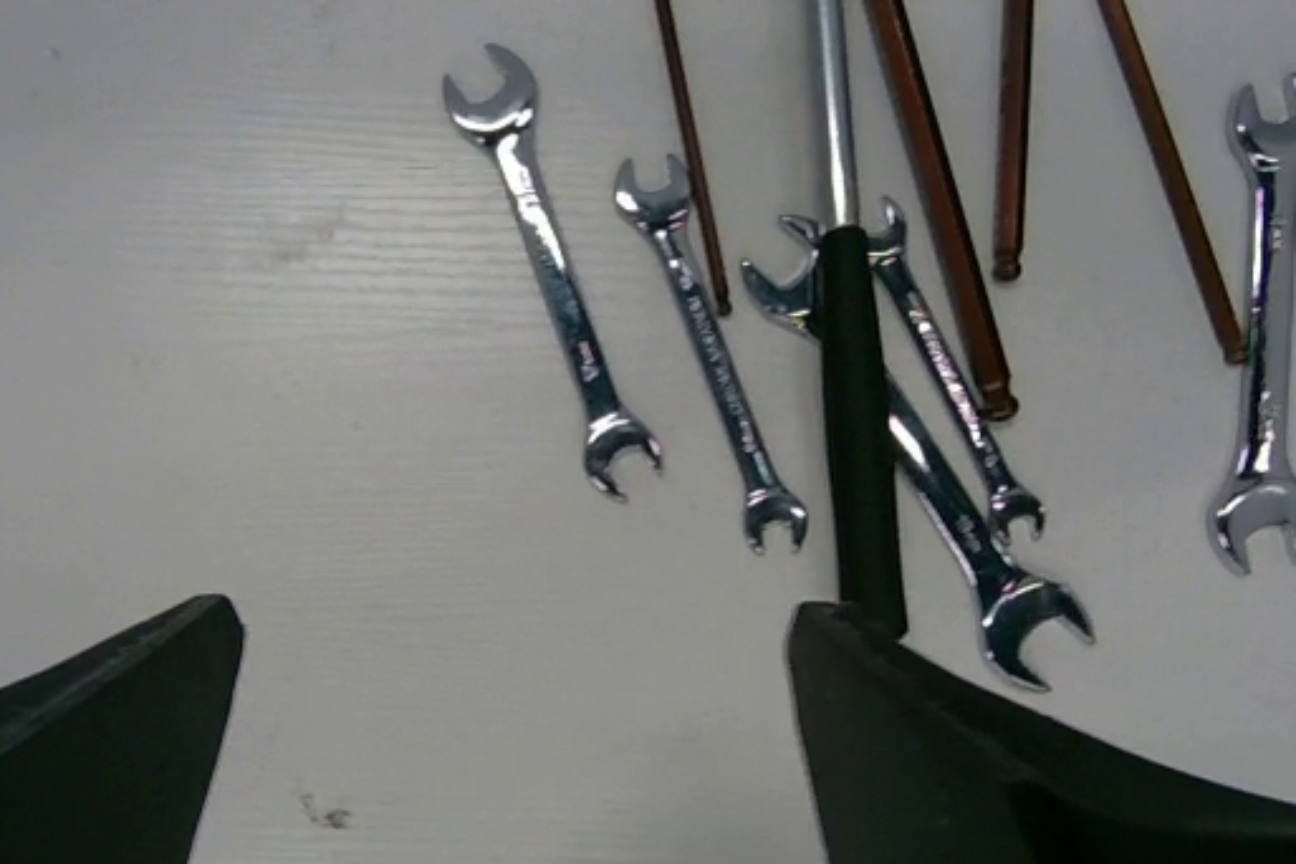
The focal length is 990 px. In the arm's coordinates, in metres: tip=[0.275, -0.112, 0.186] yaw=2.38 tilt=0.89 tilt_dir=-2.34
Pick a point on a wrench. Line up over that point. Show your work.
Wrench: at (660, 213)
Going straight down, the gripper lands at: (527, 565)
Offset right in the image ≈ 0.042 m
Offset up in the image ≈ 0.114 m
Image right, in the arm's axes = (cos(yaw), sin(yaw)) = (cos(2.38), sin(2.38)) = (-0.724, 0.690)
Image up, in the arm's axes = (-sin(yaw), cos(yaw)) = (-0.690, -0.724)
Move = offset right × image right + offset up × image up = 0.042 × (-0.724, 0.690) + 0.114 × (-0.690, -0.724) = (-0.109, -0.054) m
New position = tip + move = (0.275, -0.112) + (-0.109, -0.054) = (0.166, -0.166) m
Distance to move = √((-0.109)² + (-0.054)²) = 0.122 m
Already lined up (within 0.02 m)? 0.122 ≥ 0.02, so no
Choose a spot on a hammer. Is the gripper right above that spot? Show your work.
Hammer: at (872, 524)
Going straight down, the gripper lands at: (527, 565)
Offset right in the image ≈ 0.106 m
Offset up in the image ≈ 0.014 m
Image right, in the arm's axes = (cos(yaw), sin(yaw)) = (cos(2.38), sin(2.38)) = (-0.724, 0.690)
Image up, in the arm's axes = (-sin(yaw), cos(yaw)) = (-0.690, -0.724)
Move = offset right × image right + offset up × image up = 0.106 × (-0.724, 0.690) + 0.014 × (-0.690, -0.724) = (-0.086, 0.063) m
New position = tip + move = (0.275, -0.112) + (-0.086, 0.063) = (0.189, -0.049) m
Distance to move = √((-0.086)² + 0.063²) = 0.107 m
Lined up (within 0.02 m)? 0.107 ≥ 0.02, so no
